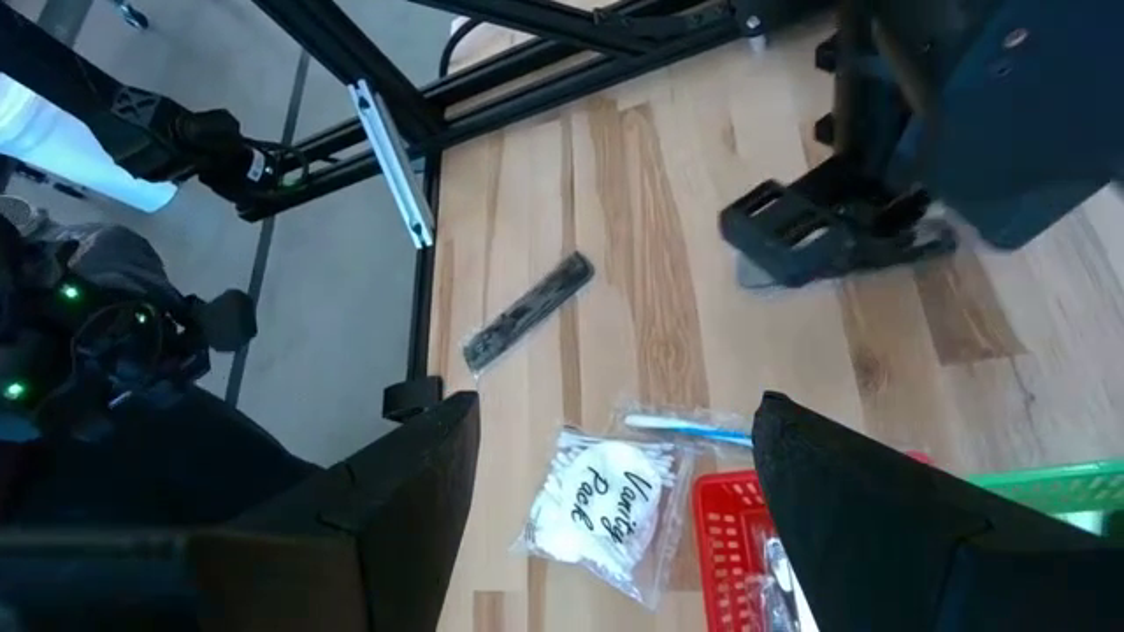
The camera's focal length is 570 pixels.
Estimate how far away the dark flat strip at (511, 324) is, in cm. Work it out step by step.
True span ≈ 13.1 cm
Endpoints: (465, 364), (588, 259)
Span in the image = √((588 − 465)² + (364 − 259)²) = 162 px
Distance = focal length × true span / span in the image = 570 × 13.1 / 162 = 46.1 cm
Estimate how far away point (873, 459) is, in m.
0.07
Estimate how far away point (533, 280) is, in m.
0.46
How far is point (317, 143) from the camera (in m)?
0.64
